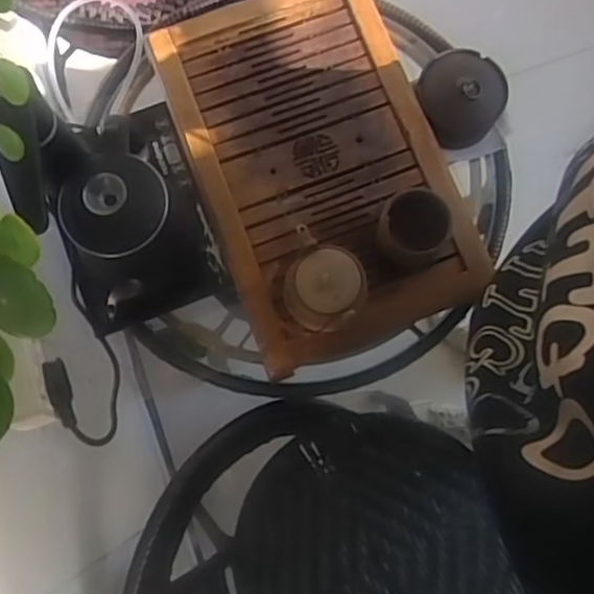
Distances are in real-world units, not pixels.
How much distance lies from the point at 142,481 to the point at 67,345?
1.976ft

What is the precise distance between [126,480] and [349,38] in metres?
0.936

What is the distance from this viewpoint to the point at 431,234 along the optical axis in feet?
2.334

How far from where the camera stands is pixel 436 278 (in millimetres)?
761

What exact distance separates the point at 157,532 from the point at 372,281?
374 mm

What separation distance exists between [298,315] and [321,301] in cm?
3.6

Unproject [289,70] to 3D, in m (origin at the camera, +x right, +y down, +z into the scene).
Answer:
(-0.009, -0.286, 0.818)

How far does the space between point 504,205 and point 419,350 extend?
222mm

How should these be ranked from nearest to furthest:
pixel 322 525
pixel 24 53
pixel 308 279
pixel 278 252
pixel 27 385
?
pixel 27 385
pixel 308 279
pixel 278 252
pixel 322 525
pixel 24 53

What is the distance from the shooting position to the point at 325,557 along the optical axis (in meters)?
0.962

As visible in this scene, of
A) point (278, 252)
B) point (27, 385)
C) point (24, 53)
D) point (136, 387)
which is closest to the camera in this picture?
point (27, 385)

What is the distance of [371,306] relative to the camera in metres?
0.753

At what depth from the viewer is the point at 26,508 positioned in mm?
1196

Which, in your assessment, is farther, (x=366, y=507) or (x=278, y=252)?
(x=366, y=507)

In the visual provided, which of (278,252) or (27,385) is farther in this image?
(278,252)

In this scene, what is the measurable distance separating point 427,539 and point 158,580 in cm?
42.7

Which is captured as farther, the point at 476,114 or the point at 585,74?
the point at 585,74

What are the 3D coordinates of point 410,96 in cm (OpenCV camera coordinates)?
(14.1, -24.9, 80.4)

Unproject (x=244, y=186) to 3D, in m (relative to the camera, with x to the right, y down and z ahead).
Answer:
(-0.063, -0.134, 0.787)

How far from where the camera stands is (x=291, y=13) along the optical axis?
2.710 feet

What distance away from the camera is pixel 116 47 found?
3.631 ft

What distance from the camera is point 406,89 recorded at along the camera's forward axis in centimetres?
80.7

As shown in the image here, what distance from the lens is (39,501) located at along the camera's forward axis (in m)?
1.212
